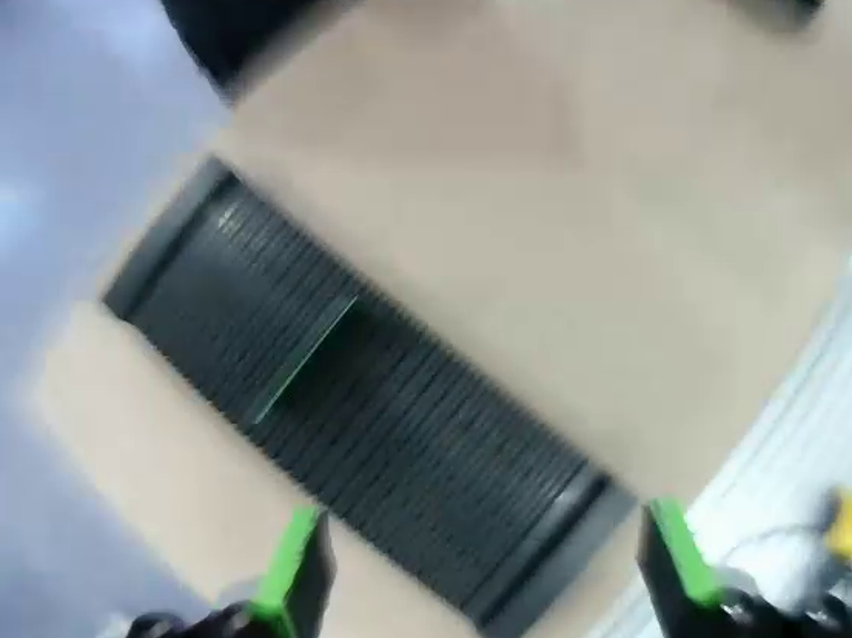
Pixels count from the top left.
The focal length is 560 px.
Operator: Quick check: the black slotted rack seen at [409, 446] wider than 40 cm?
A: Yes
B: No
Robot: B
